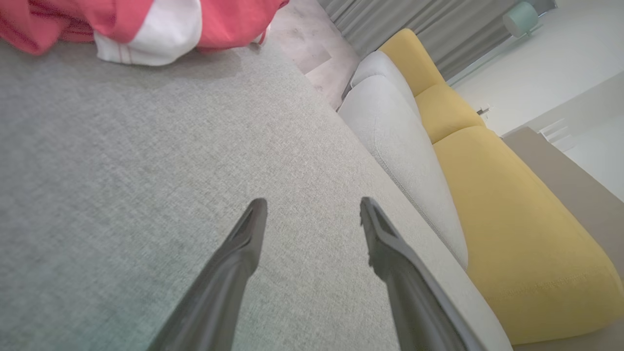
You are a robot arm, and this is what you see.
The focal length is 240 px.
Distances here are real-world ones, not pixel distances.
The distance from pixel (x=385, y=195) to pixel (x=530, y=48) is 3.18 metres.
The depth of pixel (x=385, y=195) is 0.34 metres.
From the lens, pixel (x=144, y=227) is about 0.11 metres away.
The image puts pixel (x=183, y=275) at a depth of 0.12 metres.
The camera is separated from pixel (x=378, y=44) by 3.18 metres.
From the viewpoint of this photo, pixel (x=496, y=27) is 2.78 metres away.
